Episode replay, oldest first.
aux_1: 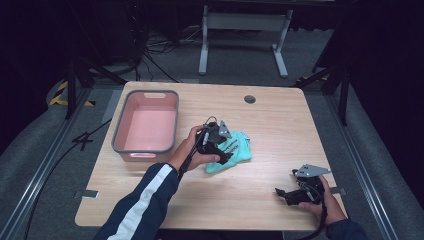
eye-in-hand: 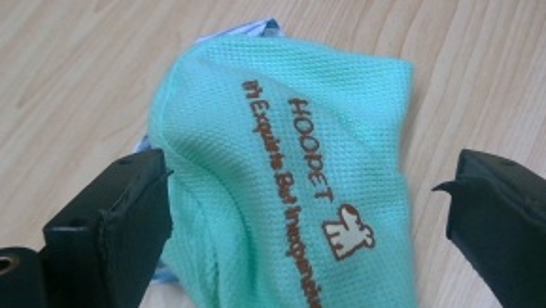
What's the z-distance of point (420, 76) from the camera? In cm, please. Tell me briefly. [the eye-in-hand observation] Around 21.0 centimeters.
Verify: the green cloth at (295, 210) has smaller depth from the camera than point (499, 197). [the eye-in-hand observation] nope
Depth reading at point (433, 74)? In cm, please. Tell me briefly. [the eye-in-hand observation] Close to 20.9 centimeters.
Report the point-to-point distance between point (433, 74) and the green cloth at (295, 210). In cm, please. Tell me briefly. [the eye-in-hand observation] I get 11.0 centimeters.
